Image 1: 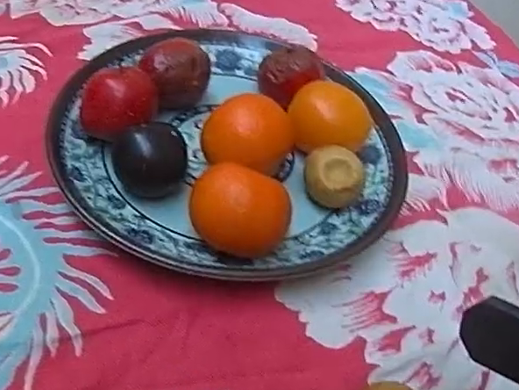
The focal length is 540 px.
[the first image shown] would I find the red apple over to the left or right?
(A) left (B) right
A
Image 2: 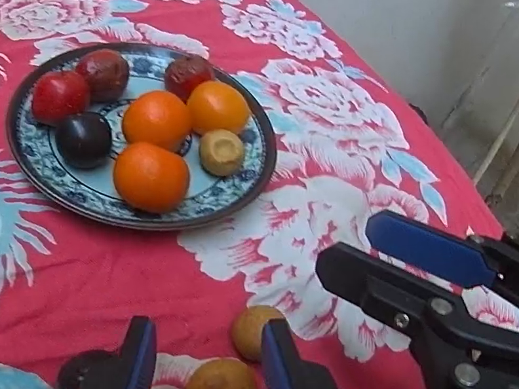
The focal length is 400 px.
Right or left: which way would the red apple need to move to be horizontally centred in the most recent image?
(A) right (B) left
A
